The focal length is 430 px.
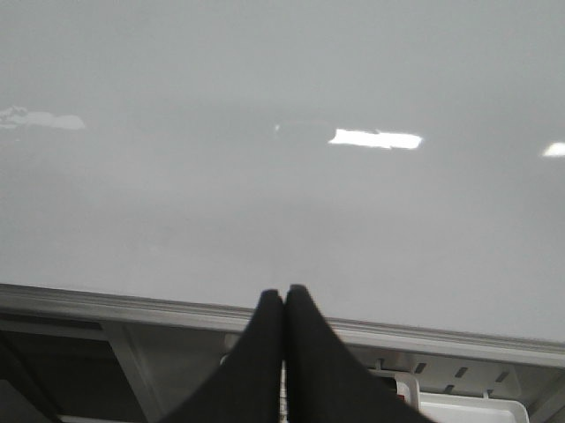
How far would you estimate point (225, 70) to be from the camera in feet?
0.956

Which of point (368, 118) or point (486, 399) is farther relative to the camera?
point (486, 399)

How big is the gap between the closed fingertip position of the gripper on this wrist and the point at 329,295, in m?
0.206

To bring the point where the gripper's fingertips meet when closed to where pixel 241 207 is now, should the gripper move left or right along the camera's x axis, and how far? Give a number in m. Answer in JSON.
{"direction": "left", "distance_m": 0.033}

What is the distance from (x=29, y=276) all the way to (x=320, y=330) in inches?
12.31

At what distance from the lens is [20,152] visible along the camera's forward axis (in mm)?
312

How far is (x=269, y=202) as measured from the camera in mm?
307

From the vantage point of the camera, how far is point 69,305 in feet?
1.069

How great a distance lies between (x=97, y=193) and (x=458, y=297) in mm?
270

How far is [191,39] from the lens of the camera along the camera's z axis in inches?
11.39

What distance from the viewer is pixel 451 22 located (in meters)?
0.273

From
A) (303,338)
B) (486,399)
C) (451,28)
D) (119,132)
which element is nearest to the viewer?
(303,338)

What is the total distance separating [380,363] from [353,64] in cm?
29.2

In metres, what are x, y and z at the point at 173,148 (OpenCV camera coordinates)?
(-0.079, -0.038, 0.304)

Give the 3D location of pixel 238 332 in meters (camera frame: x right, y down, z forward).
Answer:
(-0.035, 0.097, 0.322)

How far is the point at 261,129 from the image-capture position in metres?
0.298

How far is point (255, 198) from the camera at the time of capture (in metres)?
0.307

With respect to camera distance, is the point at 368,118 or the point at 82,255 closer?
the point at 368,118

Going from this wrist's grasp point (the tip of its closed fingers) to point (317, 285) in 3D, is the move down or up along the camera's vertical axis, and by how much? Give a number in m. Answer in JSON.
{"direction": "down", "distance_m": 0.029}

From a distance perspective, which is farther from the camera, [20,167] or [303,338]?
[20,167]

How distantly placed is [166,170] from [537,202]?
25.6 centimetres

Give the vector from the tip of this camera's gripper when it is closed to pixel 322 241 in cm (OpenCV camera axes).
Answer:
(2.6, -0.4, 19.3)

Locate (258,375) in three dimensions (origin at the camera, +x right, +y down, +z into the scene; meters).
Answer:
(-0.005, 0.030, 0.074)

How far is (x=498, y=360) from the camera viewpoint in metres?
0.315

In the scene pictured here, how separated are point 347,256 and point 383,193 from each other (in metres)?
0.052

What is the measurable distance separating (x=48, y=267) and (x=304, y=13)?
0.259 meters

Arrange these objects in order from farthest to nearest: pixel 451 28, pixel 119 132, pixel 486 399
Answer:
pixel 486 399 > pixel 119 132 > pixel 451 28
